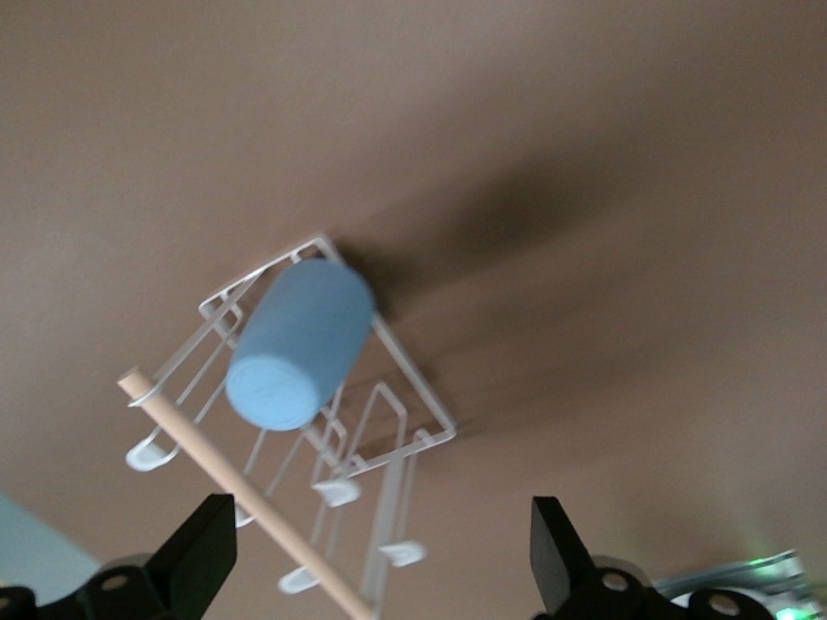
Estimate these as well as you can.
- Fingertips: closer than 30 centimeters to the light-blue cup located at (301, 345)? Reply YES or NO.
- YES
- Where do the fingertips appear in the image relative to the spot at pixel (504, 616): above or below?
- above
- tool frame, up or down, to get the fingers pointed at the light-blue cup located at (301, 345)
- up
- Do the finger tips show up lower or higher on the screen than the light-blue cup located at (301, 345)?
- lower
